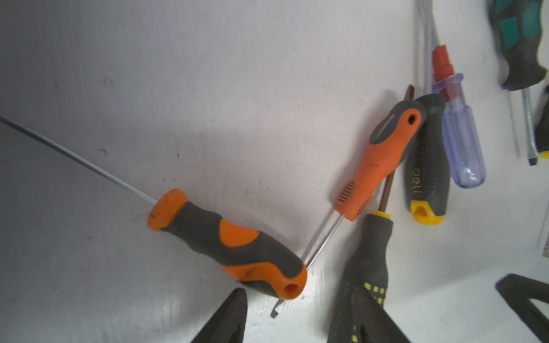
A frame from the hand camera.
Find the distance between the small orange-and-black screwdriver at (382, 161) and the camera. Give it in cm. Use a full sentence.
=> The distance from the camera to the small orange-and-black screwdriver at (382, 161) is 12.4 cm.
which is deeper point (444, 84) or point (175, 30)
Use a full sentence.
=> Between point (444, 84) and point (175, 30), the greater distance from the camera belongs to point (444, 84).
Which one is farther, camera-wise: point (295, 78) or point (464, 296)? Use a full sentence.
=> In this photo, of point (295, 78) and point (464, 296), the more distant one is point (464, 296).
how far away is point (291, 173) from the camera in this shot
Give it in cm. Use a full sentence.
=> Seen from the camera, point (291, 173) lies at a depth of 12.1 cm.
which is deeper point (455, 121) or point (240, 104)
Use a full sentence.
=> Measured from the camera, the farther of point (455, 121) and point (240, 104) is point (455, 121).
